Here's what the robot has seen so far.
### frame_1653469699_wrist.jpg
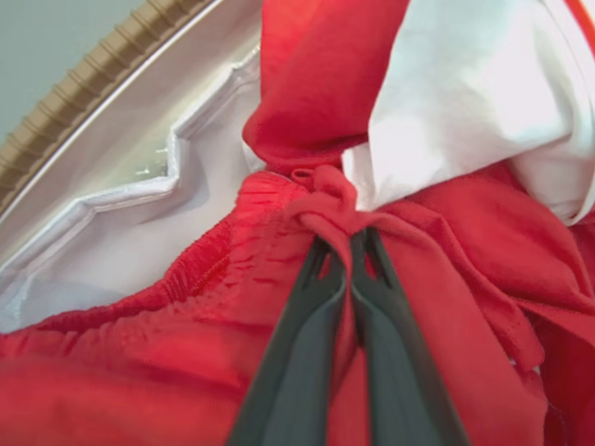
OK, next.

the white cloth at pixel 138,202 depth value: 0.160 m
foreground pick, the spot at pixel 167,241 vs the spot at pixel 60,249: the spot at pixel 60,249
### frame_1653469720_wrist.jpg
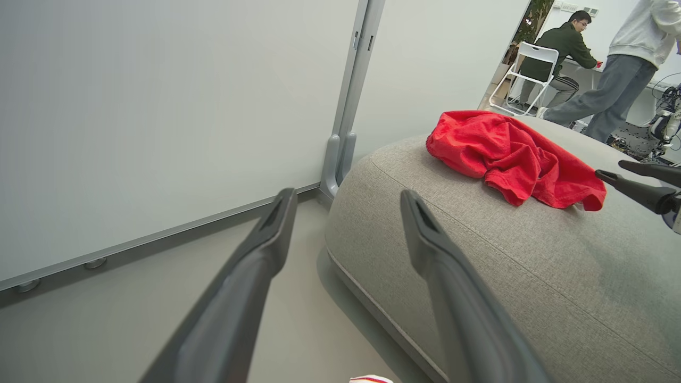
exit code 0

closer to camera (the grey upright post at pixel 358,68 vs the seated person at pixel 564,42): the grey upright post
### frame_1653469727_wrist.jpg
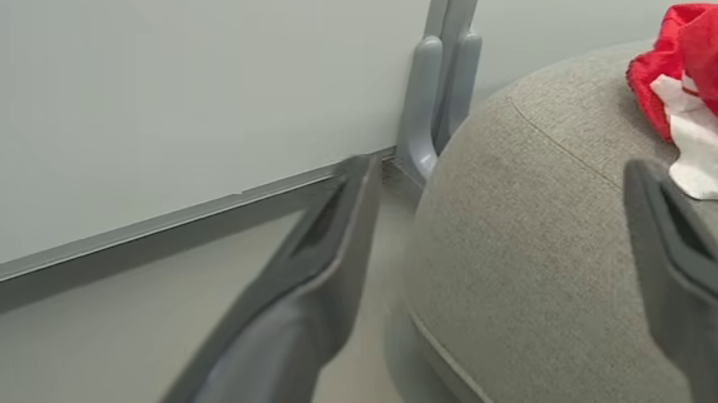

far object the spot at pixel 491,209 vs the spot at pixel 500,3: the spot at pixel 500,3
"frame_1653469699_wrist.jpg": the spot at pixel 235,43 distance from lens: 0.150 m
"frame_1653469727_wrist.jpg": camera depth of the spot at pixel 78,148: 0.567 m
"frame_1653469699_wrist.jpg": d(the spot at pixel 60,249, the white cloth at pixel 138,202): 0.031 m
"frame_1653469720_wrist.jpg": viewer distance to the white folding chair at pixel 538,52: 2.588 m
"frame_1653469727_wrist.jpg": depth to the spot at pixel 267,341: 0.075 m
